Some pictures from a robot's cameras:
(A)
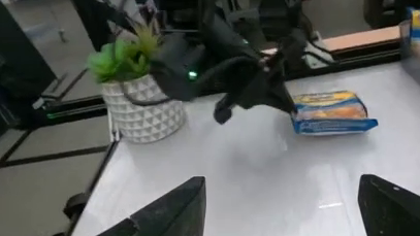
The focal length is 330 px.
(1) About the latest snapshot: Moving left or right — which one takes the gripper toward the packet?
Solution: Right.
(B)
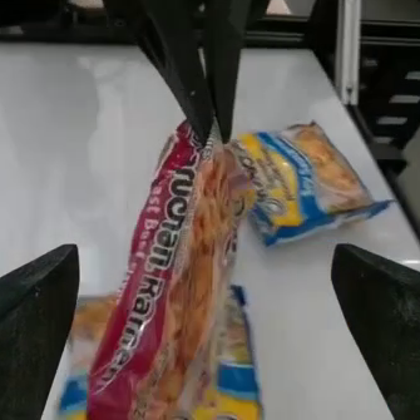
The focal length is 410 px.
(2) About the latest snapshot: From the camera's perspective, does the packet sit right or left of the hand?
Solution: Right.
